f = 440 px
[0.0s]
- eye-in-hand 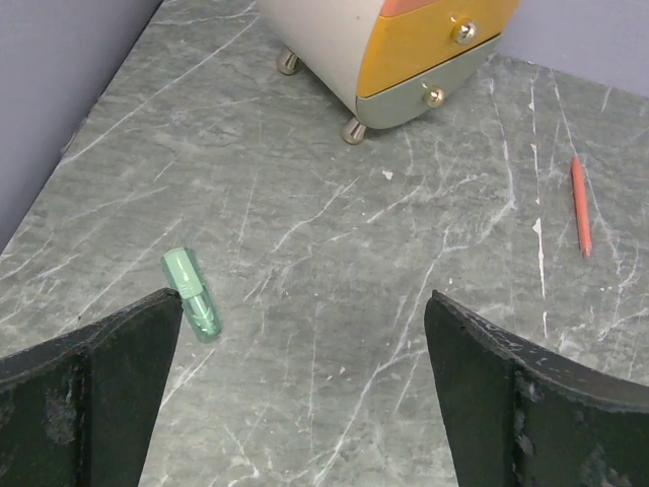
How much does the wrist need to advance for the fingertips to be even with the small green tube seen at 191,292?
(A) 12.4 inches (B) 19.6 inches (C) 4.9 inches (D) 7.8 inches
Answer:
(C) 4.9 inches
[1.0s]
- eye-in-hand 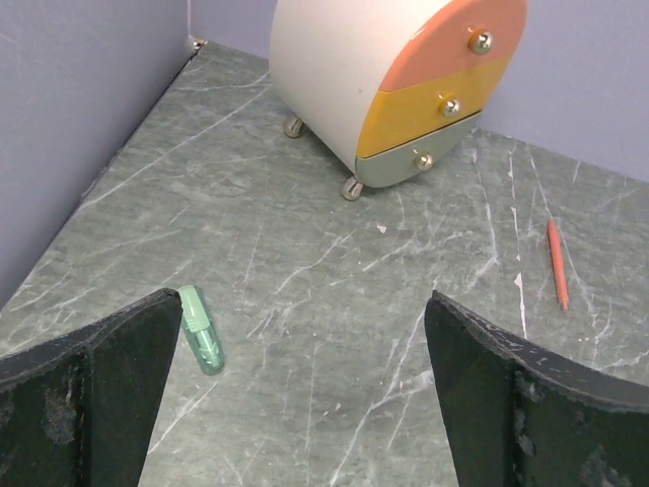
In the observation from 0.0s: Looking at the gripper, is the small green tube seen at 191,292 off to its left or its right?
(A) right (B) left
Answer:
(B) left
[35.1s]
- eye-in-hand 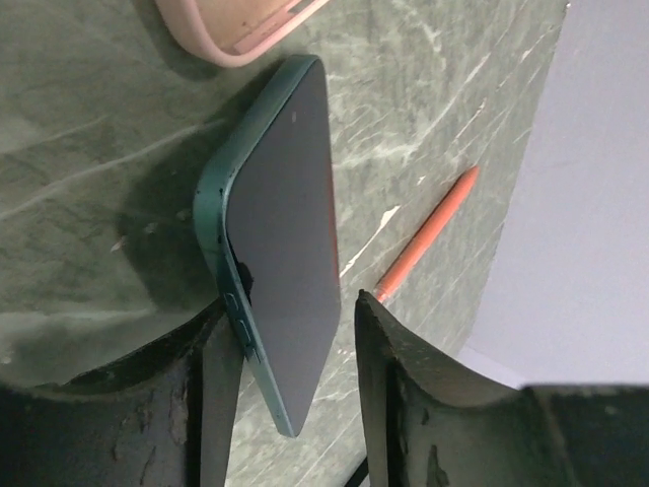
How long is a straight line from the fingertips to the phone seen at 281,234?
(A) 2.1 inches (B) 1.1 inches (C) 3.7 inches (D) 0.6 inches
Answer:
(B) 1.1 inches
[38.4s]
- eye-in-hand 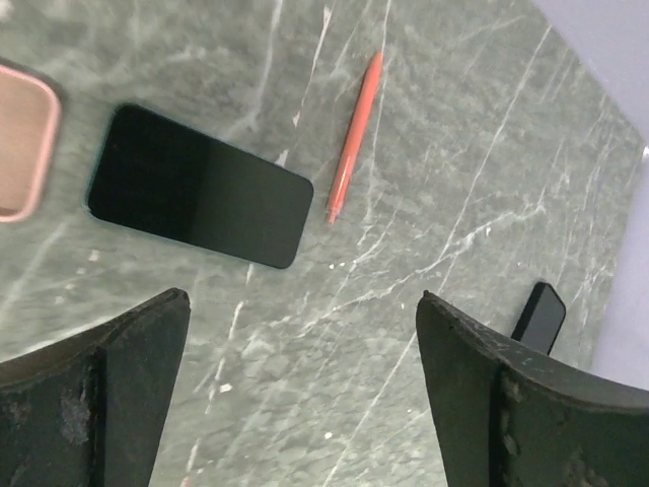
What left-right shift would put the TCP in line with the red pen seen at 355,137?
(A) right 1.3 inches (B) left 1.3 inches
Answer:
(A) right 1.3 inches
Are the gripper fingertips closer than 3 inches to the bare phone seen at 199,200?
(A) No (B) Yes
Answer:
(A) No
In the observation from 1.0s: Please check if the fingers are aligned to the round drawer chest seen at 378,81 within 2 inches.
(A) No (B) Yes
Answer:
(A) No
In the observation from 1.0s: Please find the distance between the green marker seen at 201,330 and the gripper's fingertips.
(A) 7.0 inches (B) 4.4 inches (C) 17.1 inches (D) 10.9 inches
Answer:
(D) 10.9 inches
